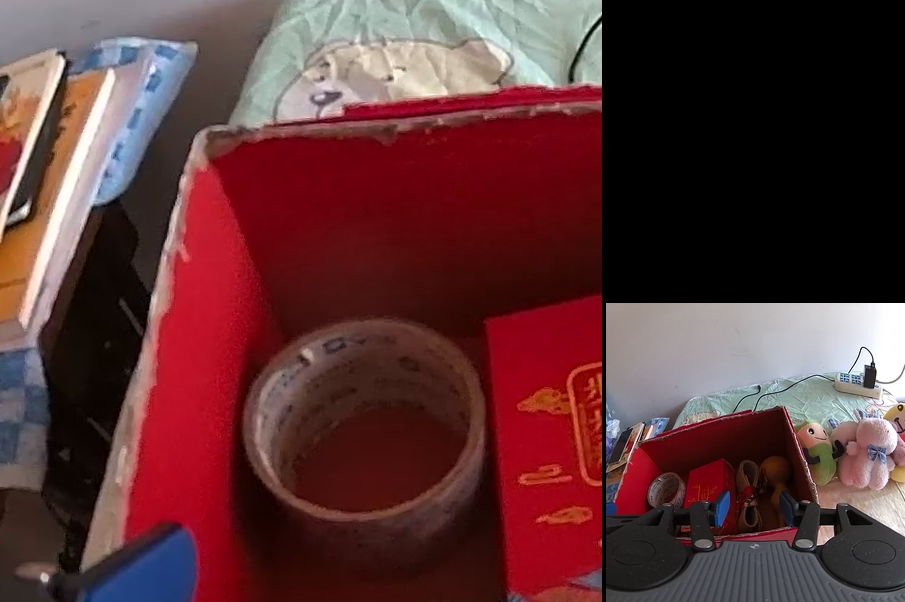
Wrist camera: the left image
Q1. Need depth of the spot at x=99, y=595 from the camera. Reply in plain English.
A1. Approximately 105 mm.

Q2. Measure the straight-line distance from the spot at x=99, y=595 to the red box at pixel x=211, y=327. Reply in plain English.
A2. Straight line: 148 mm.

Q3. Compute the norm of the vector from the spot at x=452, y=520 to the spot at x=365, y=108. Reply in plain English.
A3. Somewhere around 143 mm.

